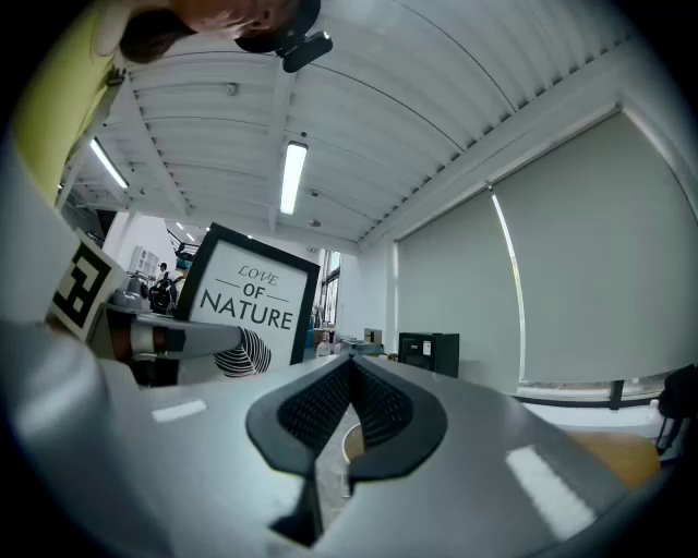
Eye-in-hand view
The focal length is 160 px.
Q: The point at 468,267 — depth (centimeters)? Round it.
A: 156 centimeters
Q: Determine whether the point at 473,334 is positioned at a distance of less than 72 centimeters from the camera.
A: nope
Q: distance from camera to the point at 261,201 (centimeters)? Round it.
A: 228 centimeters
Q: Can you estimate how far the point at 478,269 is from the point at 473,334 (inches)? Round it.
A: 26 inches
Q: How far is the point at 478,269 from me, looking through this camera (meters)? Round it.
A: 1.45 meters
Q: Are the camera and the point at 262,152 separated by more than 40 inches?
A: yep
